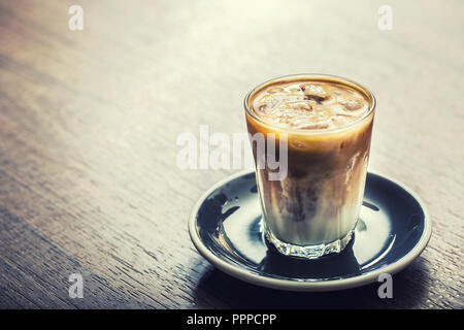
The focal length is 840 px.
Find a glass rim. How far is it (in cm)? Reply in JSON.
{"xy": [313, 77], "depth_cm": 51.9}
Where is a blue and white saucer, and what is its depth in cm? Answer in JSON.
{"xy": [345, 269], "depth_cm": 46.9}
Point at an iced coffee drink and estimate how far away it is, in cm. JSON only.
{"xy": [311, 160], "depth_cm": 46.3}
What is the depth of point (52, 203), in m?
0.553
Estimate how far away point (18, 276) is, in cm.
48.6
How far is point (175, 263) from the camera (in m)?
0.489
